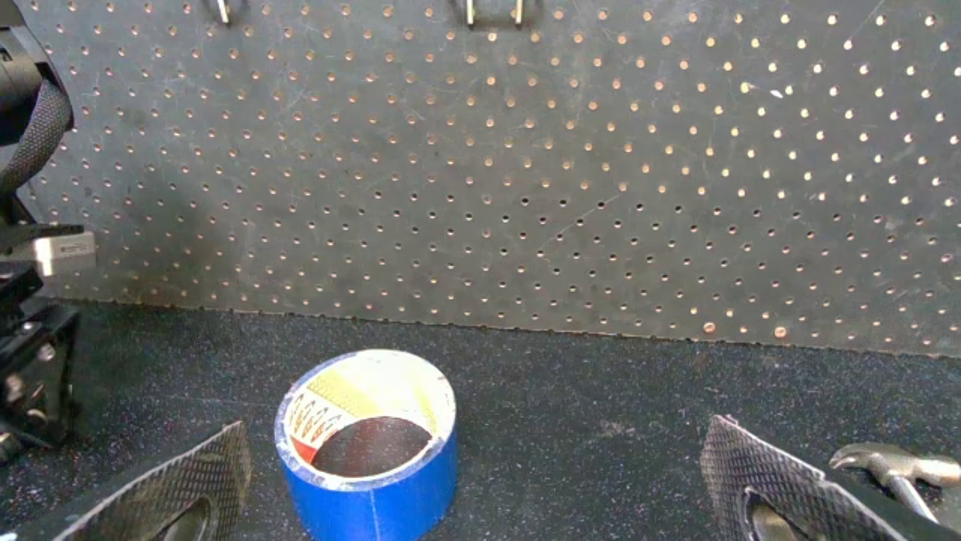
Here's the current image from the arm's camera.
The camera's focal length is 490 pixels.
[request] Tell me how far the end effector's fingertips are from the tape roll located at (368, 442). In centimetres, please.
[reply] 21.1cm.
